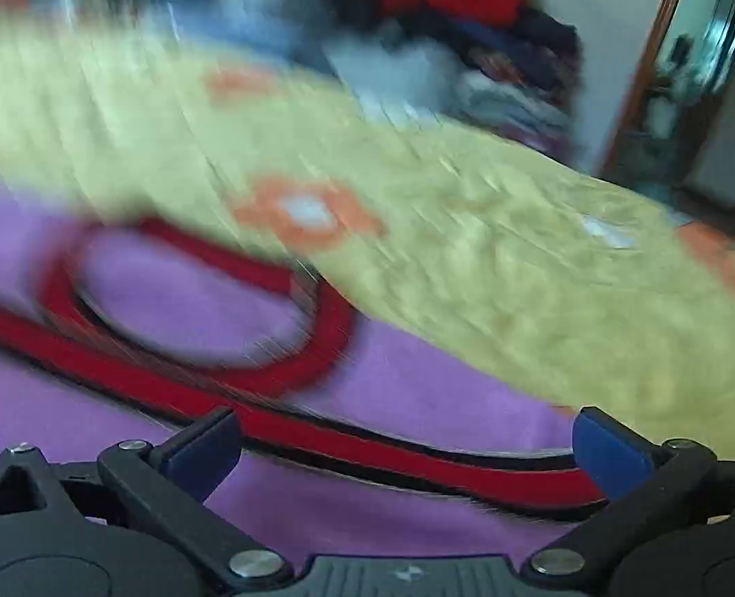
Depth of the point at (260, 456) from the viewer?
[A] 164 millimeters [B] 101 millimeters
[A] 164 millimeters
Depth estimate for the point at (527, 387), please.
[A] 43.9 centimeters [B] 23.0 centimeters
[B] 23.0 centimeters
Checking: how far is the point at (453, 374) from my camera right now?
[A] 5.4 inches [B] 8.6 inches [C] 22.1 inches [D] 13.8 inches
[B] 8.6 inches
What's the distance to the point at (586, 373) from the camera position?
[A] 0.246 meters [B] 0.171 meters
[A] 0.246 meters
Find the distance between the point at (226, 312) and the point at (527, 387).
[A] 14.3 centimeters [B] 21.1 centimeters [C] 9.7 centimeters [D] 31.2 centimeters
[A] 14.3 centimeters
